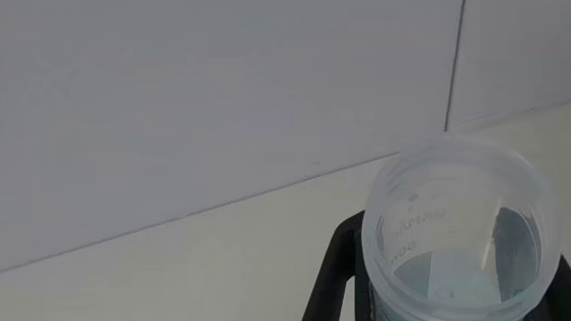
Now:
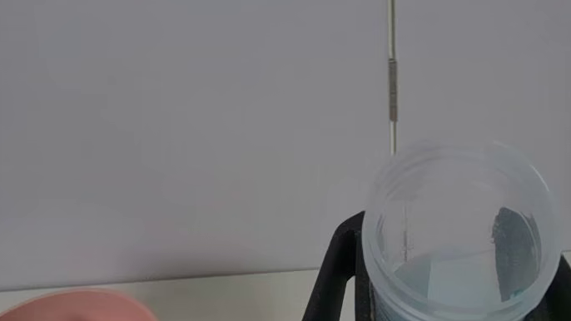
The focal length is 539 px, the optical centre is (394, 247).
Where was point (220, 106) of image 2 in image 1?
out of view
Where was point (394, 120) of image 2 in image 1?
out of view
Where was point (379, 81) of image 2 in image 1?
out of view
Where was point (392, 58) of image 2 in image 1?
out of view
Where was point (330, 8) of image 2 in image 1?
out of view
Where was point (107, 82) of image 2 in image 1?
out of view
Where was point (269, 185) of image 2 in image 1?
out of view
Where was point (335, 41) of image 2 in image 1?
out of view
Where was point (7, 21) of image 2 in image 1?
out of view
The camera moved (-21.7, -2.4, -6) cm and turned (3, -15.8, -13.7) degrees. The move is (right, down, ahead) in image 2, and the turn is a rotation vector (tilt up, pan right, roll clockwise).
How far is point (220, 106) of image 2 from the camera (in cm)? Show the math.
In image 1: out of view, so can't triangulate
Depth by eye ≈ 33.8 cm
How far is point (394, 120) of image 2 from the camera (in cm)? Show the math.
In image 1: out of view, so can't triangulate
Depth by eye ≈ 35.6 cm
